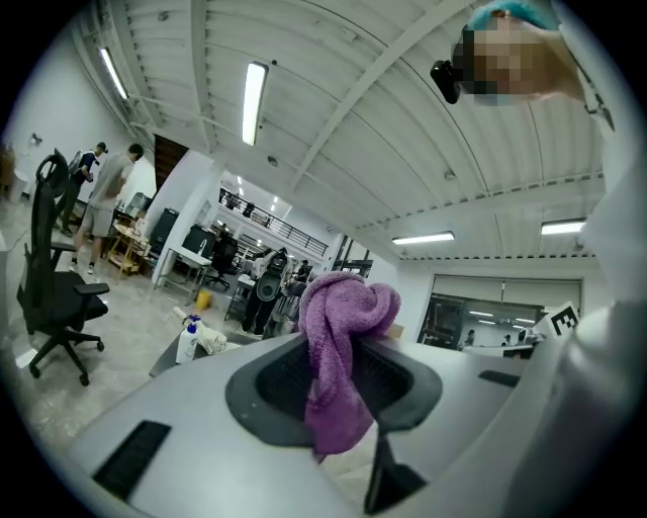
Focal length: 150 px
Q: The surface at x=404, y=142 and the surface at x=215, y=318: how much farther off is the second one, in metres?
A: 0.79 meters.
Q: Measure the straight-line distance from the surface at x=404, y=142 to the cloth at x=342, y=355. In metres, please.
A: 2.00 meters.
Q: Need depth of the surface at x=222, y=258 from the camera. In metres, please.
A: 3.08 meters.
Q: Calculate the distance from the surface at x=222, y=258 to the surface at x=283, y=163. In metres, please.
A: 2.42 meters.
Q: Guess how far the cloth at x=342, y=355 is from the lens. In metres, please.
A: 0.09 meters.
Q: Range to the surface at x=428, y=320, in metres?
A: 3.32 meters.
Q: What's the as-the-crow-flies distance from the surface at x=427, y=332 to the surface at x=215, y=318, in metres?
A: 4.58 meters.
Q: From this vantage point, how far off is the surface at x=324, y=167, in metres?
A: 2.20 meters.
